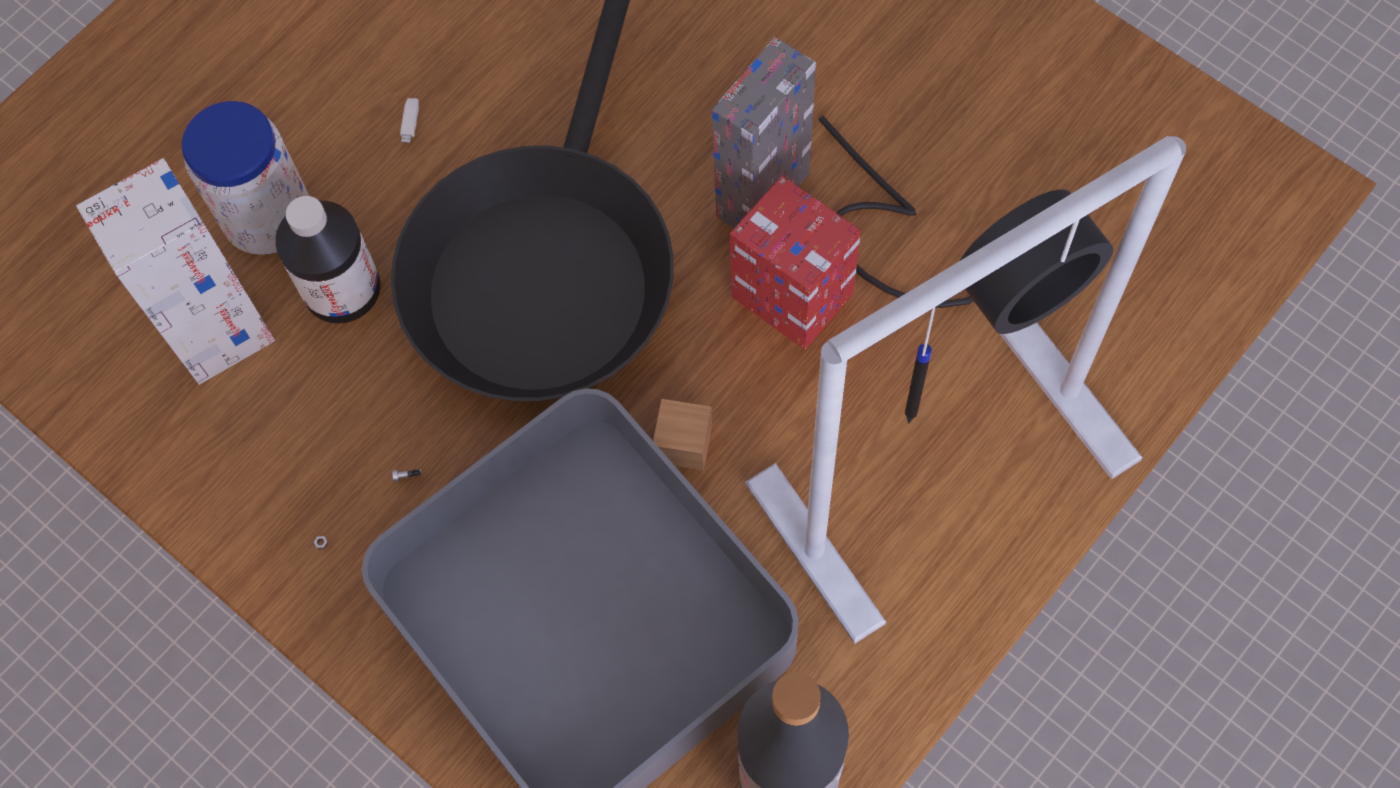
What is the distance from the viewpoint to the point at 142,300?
4.561 ft

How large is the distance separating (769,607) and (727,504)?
9.5cm

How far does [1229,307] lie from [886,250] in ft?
0.97

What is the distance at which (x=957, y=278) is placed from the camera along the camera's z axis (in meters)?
1.09

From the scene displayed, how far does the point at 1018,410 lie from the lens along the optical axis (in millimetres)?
1513

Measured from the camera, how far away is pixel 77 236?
5.252 ft

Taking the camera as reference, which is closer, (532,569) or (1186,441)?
(532,569)

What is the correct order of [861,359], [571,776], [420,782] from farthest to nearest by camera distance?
[420,782] > [861,359] > [571,776]

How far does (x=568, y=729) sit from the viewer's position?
1420 millimetres

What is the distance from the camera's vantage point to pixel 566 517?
1.49 m

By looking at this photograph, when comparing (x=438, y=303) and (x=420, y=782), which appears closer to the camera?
(x=438, y=303)

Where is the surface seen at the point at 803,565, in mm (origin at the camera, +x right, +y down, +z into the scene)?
(84, 138, 1457)

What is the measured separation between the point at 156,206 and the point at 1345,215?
995mm

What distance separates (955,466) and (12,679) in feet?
4.71

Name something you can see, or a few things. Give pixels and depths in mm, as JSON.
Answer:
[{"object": "bottle", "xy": [792, 736], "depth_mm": 1166}]

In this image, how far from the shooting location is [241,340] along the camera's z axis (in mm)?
1523

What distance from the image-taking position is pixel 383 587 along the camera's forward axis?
57.81 inches

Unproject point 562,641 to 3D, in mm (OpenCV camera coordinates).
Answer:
(-110, 198, 1447)
